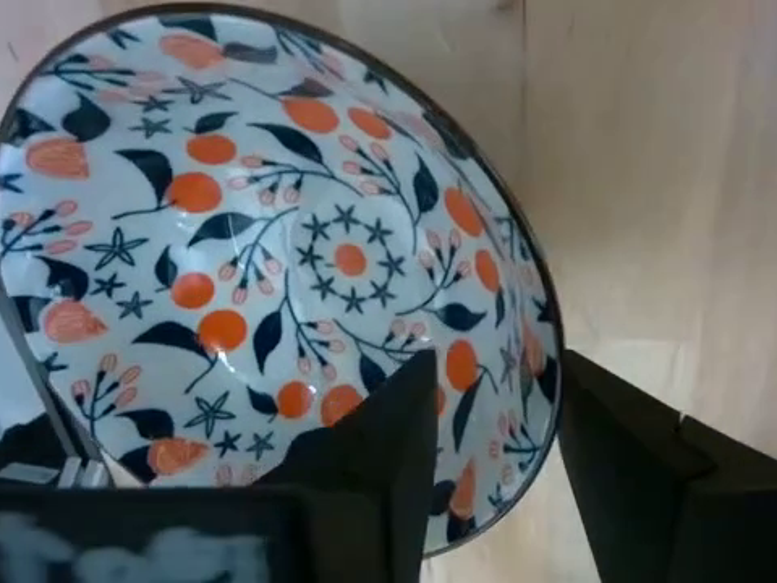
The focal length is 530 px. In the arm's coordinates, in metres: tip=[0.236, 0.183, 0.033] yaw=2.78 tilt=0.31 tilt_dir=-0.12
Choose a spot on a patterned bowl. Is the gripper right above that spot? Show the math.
Patterned bowl: at (263, 234)
Spot straight below the gripper: (508, 376)
Error right in the picture ≈ -0.069 m
Error up in the picture ≈ 0.018 m
Picture right, in the arm's axes = (cos(yaw), sin(yaw)) = (cos(2.78), sin(2.78)) = (-0.935, 0.354)
Picture up, in the arm's axes = (-sin(yaw), cos(yaw)) = (-0.354, -0.935)
Move = error right · picture right + error up · picture up = -0.069 · (-0.935, 0.354) + 0.018 · (-0.354, -0.935) = (0.058, -0.041) m
Target = tip + move = (0.236, 0.183) + (0.058, -0.041) = (0.294, 0.142) m
Distance to move = √(0.058² + (-0.041)²) = 0.071 m
Lined up (within 0.02 m)? 0.071 ≥ 0.02, so no
